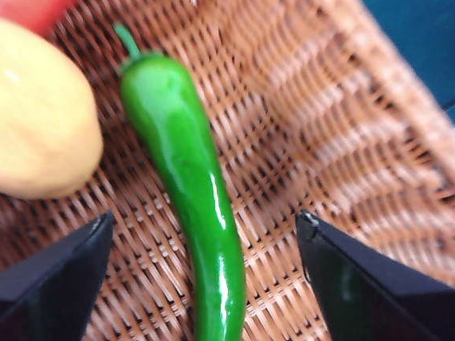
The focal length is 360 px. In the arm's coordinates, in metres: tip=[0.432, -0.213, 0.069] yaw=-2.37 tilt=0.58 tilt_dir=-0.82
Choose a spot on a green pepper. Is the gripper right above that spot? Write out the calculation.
Green pepper: at (188, 198)
Going straight down, the gripper lands at: (205, 224)
Offset right in the image ≈ -0.007 m
Offset up in the image ≈ 0.010 m
Image right, in the arm's axes = (cos(yaw), sin(yaw)) = (cos(-2.37), sin(-2.37)) = (-0.717, -0.697)
Image up, in the arm's axes = (-sin(yaw), cos(yaw)) = (0.697, -0.717)
Move = offset right * image right + offset up * image up = -0.007 * (-0.717, -0.697) + 0.010 * (0.697, -0.717) = (0.012, -0.002) m
Goal = tip + move = (0.432, -0.213) + (0.012, -0.002) = (0.444, -0.215) m
Distance to move = sqrt(0.012^2 + (-0.002)^2) = 0.012 m
Lined up (within 0.02 m)? 0.012 < 0.02, so yes
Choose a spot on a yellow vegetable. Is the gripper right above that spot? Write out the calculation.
Yellow vegetable: at (13, 111)
Going straight down, the gripper lands at: (205, 224)
Offset right in the image ≈ -0.066 m
Offset up in the image ≈ 0.038 m
Image right, in the arm's axes = (cos(yaw), sin(yaw)) = (cos(-2.37), sin(-2.37)) = (-0.717, -0.697)
Image up, in the arm's axes = (-sin(yaw), cos(yaw)) = (0.697, -0.717)
Move = offset right * image right + offset up * image up = -0.066 * (-0.717, -0.697) + 0.038 * (0.697, -0.717) = (0.074, 0.019) m
Goal = tip + move = (0.432, -0.213) + (0.074, 0.019) = (0.506, -0.194) m
Distance to move = sqrt(0.074^2 + 0.019^2) = 0.076 m
Lined up (within 0.02 m)? 0.076 >= 0.02, so no
